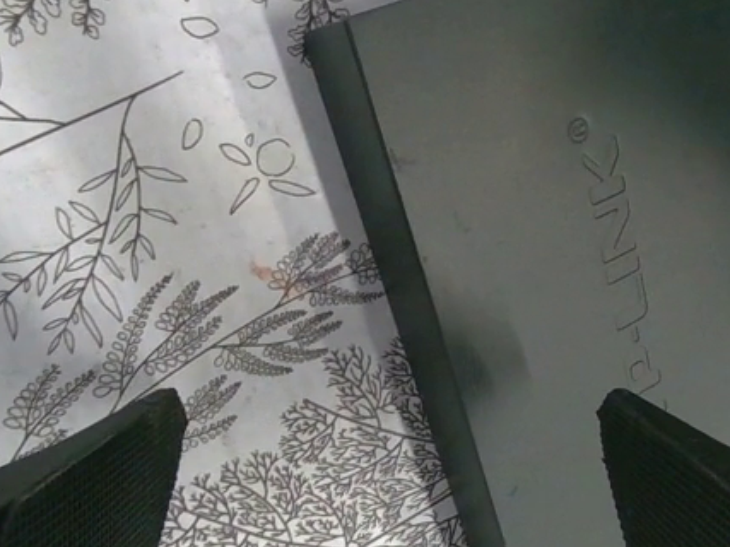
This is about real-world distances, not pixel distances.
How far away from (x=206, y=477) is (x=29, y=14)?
9.9 centimetres

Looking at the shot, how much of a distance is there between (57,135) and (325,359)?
0.239ft

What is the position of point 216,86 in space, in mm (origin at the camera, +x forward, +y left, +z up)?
(151, 30, 37)

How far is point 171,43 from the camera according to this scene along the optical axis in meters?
0.146

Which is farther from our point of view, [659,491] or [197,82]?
[197,82]

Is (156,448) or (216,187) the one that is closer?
(156,448)

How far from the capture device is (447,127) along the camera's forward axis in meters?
0.145

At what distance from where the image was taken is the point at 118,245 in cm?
14.9

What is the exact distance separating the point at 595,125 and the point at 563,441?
0.241 feet

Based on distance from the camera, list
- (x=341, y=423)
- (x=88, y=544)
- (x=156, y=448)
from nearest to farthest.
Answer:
(x=88, y=544), (x=156, y=448), (x=341, y=423)

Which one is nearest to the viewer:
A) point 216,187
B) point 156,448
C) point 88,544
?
point 88,544

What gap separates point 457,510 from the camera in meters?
0.194

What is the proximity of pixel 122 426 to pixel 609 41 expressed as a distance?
124mm

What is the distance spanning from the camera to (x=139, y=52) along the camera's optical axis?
0.144 m

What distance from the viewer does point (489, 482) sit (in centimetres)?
16.5

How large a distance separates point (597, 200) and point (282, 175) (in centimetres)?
7.0

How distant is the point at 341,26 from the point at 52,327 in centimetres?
8.0

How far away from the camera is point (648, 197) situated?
169mm

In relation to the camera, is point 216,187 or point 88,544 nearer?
point 88,544

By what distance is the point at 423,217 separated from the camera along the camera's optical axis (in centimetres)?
14.6

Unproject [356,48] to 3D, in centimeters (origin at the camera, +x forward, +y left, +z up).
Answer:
(13.5, 0.1, 4.1)

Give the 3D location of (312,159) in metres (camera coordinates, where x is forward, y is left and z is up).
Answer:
(0.161, 0.011, 0.024)

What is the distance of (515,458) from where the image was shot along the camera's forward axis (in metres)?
0.166
